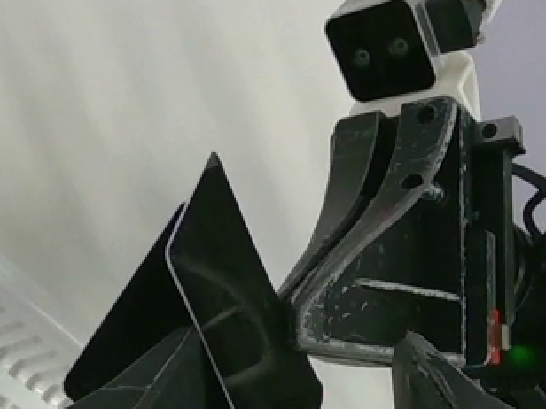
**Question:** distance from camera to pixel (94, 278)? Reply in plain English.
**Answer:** 0.340 m from the camera.

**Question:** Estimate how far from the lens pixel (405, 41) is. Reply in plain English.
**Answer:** I'd say 0.291 m.

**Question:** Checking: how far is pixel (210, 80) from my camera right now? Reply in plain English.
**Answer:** Approximately 0.463 m.

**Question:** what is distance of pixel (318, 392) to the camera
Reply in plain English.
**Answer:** Maybe 0.205 m.

